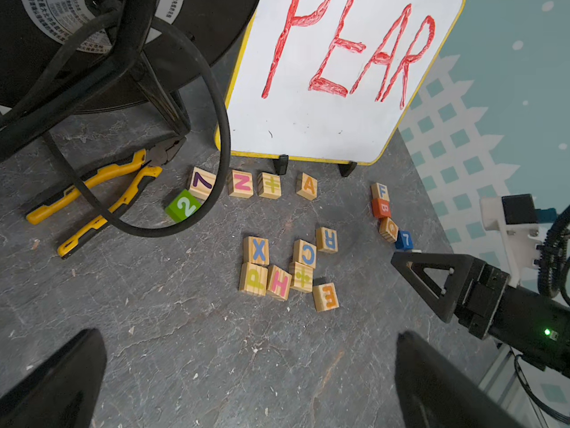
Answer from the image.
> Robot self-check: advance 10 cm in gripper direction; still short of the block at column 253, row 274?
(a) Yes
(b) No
a
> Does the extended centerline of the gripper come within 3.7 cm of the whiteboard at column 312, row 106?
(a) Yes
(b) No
b
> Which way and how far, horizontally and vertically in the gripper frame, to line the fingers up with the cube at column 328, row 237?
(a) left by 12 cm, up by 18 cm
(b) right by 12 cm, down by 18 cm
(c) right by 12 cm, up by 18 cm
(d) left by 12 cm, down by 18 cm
b
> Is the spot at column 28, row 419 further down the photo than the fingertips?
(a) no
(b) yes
b
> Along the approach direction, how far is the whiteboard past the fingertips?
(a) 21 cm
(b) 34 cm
b
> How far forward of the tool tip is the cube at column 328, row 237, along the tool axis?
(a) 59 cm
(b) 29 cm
b
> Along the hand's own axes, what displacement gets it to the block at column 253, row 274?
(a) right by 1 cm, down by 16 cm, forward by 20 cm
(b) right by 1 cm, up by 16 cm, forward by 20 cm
a
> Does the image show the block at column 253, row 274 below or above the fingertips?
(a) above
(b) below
a
